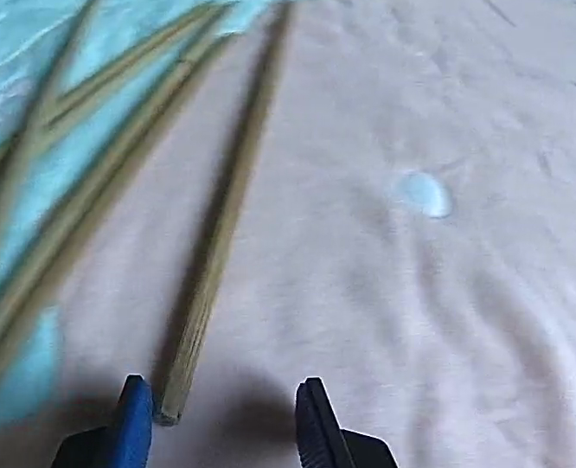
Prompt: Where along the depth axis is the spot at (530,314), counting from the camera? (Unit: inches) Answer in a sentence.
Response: In camera coordinates, the spot at (530,314) has a depth of 6.2 inches.

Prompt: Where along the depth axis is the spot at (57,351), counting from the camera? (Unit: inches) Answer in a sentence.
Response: In camera coordinates, the spot at (57,351) has a depth of 5.3 inches.

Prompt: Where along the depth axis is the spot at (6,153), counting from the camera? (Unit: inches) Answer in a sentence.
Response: In camera coordinates, the spot at (6,153) has a depth of 7.0 inches.

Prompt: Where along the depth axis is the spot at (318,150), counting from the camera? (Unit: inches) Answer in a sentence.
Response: In camera coordinates, the spot at (318,150) has a depth of 7.8 inches.

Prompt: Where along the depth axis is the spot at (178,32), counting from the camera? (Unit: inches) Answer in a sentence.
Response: In camera coordinates, the spot at (178,32) has a depth of 9.4 inches.

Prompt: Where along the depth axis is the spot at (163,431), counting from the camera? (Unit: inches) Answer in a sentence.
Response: In camera coordinates, the spot at (163,431) has a depth of 4.8 inches.

